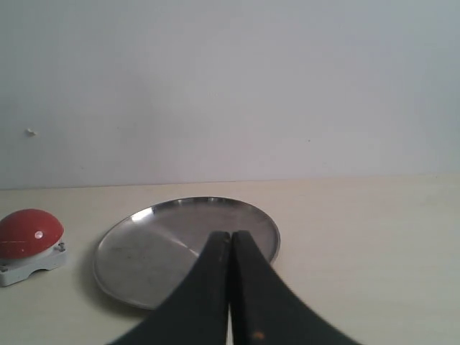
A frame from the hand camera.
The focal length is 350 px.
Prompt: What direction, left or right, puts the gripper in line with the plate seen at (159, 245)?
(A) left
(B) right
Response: A

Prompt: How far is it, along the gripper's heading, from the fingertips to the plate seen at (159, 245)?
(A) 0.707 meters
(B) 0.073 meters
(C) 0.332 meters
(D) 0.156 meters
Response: C

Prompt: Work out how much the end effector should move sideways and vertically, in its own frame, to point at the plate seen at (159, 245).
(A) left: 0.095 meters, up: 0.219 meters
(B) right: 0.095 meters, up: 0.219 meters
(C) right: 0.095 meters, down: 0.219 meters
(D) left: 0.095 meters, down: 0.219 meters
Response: D

